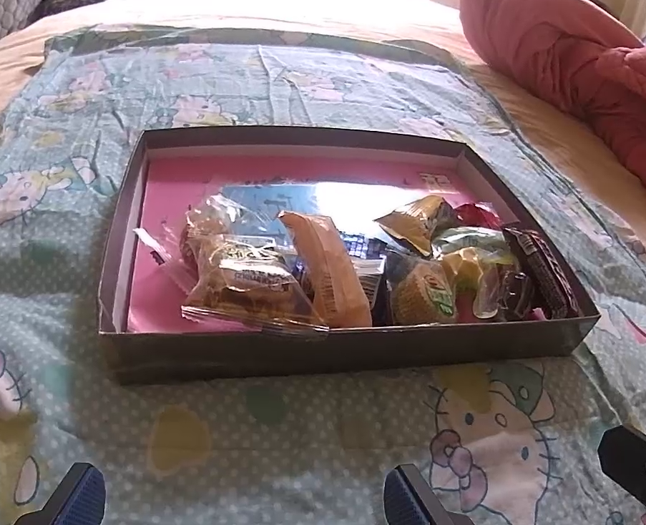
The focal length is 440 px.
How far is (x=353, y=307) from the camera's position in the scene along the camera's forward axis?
0.21 meters

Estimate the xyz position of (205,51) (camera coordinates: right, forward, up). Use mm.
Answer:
(-156, 588, 320)

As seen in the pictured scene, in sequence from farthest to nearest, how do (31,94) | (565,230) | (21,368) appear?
(31,94)
(565,230)
(21,368)

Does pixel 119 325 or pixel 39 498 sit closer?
pixel 39 498

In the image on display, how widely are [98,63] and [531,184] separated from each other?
582mm

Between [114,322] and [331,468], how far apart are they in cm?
12.6

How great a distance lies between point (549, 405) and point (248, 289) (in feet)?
0.62

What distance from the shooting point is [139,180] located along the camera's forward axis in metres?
0.31

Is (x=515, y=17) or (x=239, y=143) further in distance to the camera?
(x=515, y=17)

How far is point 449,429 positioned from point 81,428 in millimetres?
180

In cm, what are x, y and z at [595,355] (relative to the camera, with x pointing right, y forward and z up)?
(19.3, 26.2, -5.3)

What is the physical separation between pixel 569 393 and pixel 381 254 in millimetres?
151

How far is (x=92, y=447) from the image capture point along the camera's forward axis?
16.0cm

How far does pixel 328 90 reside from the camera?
52.7cm

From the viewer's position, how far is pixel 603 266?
37.7cm

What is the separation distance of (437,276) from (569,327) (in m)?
0.10

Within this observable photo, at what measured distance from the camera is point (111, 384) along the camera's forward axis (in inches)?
7.28

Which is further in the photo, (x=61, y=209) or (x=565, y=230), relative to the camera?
(x=565, y=230)

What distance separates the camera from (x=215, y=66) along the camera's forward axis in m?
0.55

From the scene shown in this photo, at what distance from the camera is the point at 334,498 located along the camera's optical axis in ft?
0.56

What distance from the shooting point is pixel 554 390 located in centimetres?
24.2

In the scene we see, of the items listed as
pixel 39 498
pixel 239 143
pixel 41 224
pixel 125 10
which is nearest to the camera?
pixel 39 498

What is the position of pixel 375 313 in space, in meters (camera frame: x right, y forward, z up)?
(0.029, 0.241, -0.027)
